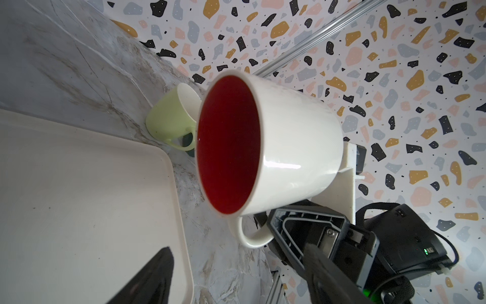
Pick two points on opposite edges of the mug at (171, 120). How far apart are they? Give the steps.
Physical size ≈ 11.4 cm
Endpoints: (168, 144), (176, 85)
Size in pixels = √((176 - 168)² + (144 - 85)²) = 60 px
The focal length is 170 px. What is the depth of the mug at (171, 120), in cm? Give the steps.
Depth = focal length × physical size / size in pixels = 170 × 11.4 / 60 = 32.3 cm
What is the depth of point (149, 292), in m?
0.070
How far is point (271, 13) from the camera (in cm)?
51.0
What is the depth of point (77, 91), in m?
0.248
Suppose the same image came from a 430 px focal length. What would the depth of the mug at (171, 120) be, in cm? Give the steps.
Depth = focal length × physical size / size in pixels = 430 × 11.4 / 60 = 81.7 cm
